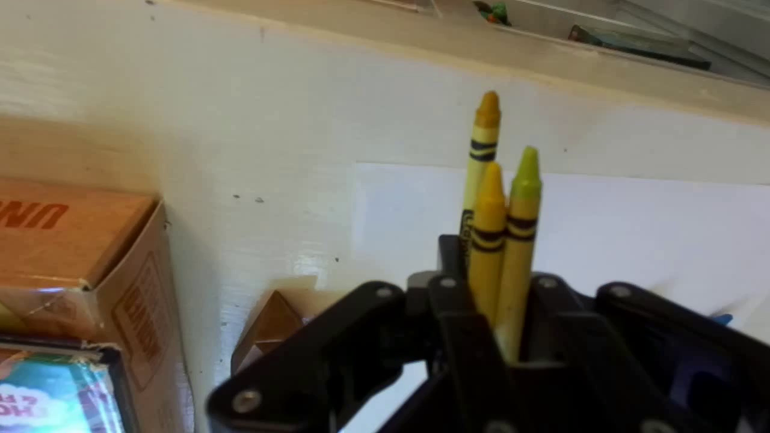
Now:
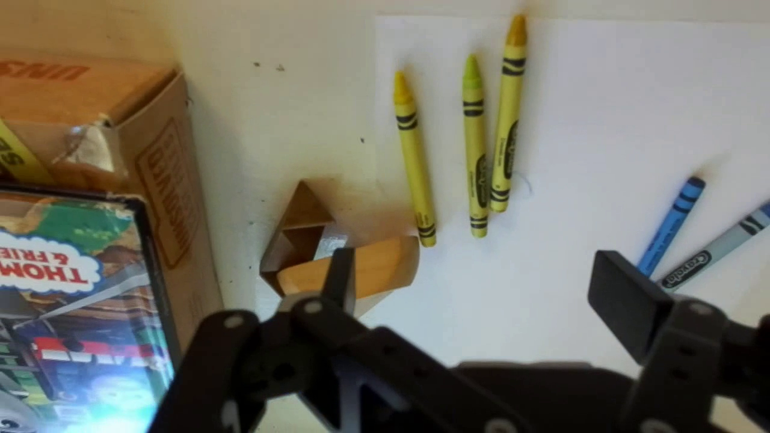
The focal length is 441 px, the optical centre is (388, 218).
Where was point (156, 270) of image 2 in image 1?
[126, 404]
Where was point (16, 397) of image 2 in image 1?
out of view
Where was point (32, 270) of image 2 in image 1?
[0, 409]
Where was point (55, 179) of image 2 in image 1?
[28, 326]
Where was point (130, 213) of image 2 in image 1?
[104, 367]
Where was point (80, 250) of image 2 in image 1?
[50, 394]
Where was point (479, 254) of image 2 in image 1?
hidden
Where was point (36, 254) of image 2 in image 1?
[5, 396]
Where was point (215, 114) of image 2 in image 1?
[193, 235]
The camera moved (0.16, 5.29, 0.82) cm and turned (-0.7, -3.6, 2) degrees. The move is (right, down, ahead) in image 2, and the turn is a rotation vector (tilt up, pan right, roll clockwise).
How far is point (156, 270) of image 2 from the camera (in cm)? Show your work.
Same point in image 1: (126, 404)
Lens distortion: small
With the camera's turn undone = (126, 404) rotated by (0.7, 3.6, -2) degrees = (170, 400)
Shift in y = 400 - 270 = 130 px
Pixels from centre = 400 - 218 = 182 px
Depth = (focal length * move down - pixels from centre * move ahead) / shift = (441 * 5.29 - 182 * 0.82) / 130 = (2332.89 - 149.24) / 130 = 2183.65 / 130 = 16.8 cm
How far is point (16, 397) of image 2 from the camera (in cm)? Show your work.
Same point in image 1: out of view, so can't triangulate
Depth by eye ≈ 21.2 cm
